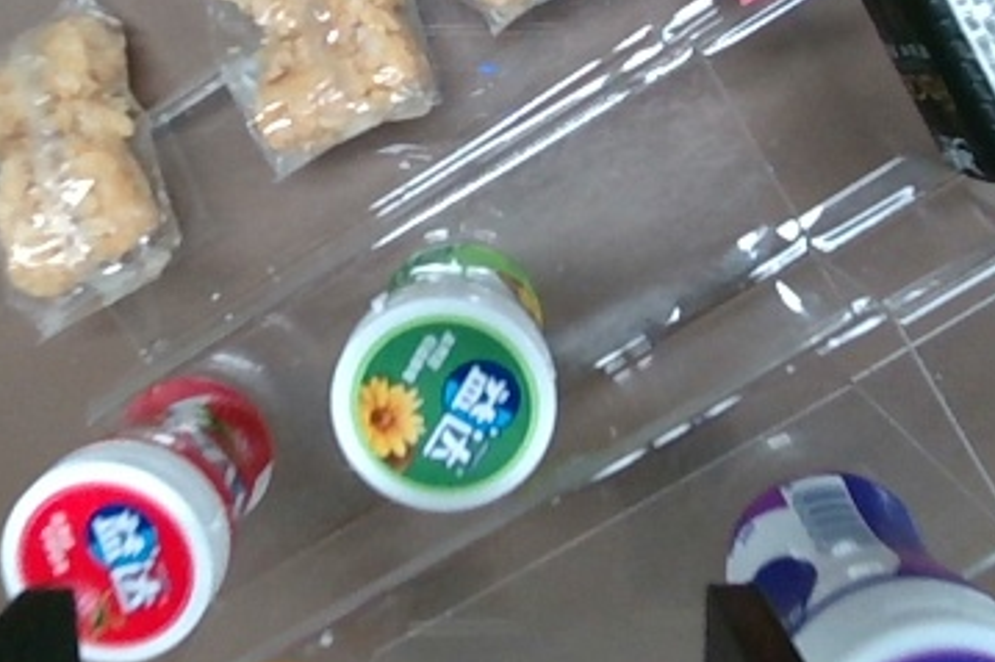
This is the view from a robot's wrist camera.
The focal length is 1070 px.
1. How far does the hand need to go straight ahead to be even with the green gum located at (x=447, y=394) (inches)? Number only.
4.1
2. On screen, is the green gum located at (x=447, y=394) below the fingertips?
no
